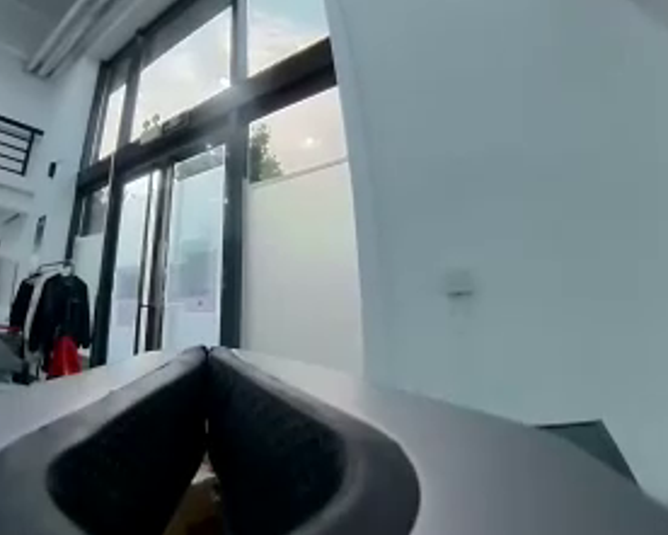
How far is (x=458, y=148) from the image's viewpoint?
4.286 ft

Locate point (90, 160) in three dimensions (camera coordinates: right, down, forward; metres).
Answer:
(-2.779, -1.156, 3.447)

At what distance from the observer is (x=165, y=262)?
248.2cm

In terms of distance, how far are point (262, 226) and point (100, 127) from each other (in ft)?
9.692

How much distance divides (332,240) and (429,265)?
2.129 ft

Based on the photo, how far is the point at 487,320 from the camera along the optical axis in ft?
4.103

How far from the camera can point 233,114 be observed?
2.210m

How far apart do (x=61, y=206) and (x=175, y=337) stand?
7.780 feet

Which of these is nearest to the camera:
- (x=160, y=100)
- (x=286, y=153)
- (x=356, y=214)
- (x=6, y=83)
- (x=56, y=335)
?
(x=356, y=214)

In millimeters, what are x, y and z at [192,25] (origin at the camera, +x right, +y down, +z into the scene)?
(-1227, -2269, 2742)

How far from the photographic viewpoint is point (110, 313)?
2.787m

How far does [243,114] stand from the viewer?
221.9 cm

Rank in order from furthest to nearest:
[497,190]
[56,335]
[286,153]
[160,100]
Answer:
[160,100], [56,335], [286,153], [497,190]

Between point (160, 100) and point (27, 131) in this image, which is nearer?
point (160, 100)

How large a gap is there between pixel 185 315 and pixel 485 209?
1.887 m

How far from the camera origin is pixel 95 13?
2950mm

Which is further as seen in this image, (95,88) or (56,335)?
(95,88)

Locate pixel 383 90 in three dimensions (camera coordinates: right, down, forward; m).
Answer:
(0.240, -0.717, 1.450)

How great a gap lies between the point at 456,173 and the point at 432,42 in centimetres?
55.7

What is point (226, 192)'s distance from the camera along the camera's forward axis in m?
2.202

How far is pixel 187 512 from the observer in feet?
3.953

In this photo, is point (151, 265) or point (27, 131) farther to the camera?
point (27, 131)

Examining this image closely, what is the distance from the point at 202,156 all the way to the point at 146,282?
104.5 cm
